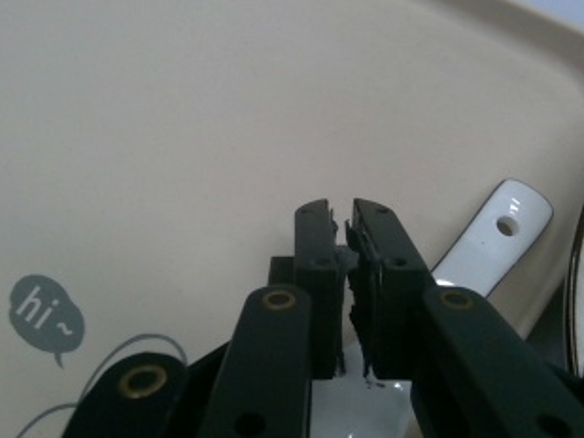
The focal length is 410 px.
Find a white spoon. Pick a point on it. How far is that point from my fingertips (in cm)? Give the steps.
Where the fingertips would meet: pixel (337, 235), depth: about 11.2 cm
White spoon: pixel (496, 233), depth: about 11.4 cm
Ahead = object depth - fingertip depth = 11.4 - 11.2 = 0.2 cm
Right of the fingertips: about 4.4 cm
Down from the fingertips: about 0.0 cm
Distance = sqrt(ahead^2 + right^2 + down^2) = sqrt(0.2^2 + 4.4^2 + 0.0^2) = 4.4 cm
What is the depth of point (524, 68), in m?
0.14
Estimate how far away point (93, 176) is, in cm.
14.8
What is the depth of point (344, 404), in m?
0.09
